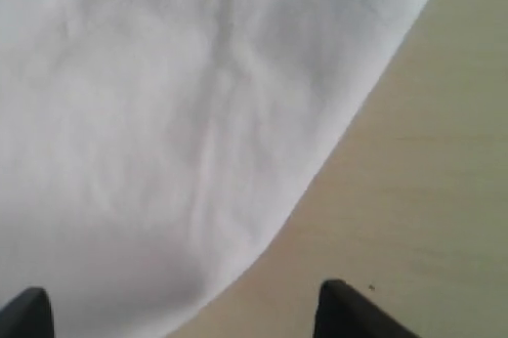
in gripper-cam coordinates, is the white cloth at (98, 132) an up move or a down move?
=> up
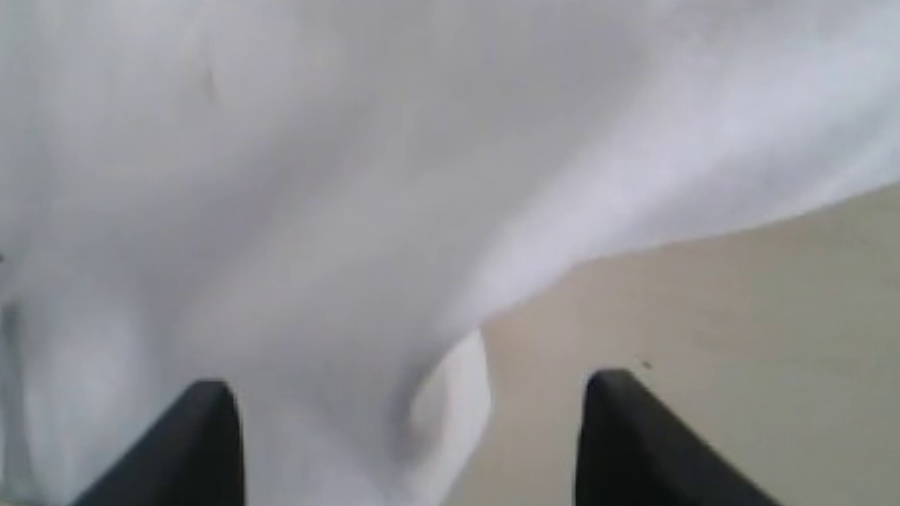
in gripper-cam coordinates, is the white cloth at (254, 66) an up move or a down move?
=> up
